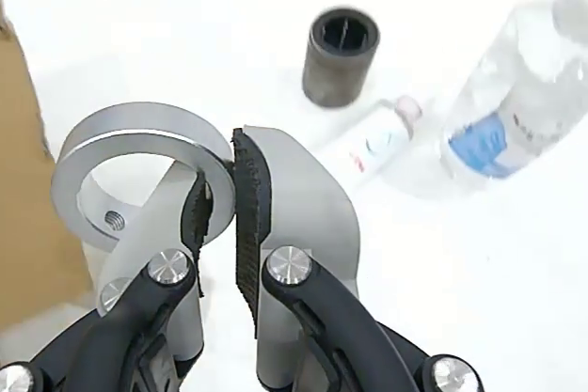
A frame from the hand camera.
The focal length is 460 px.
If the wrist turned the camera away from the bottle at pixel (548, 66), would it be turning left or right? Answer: left
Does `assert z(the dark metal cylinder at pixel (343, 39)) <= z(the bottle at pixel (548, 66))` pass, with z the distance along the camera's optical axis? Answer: no
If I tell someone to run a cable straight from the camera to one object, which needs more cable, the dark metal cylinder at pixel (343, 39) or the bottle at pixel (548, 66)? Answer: the dark metal cylinder
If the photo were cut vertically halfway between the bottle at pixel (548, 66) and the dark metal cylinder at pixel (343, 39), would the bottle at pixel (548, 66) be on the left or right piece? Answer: right
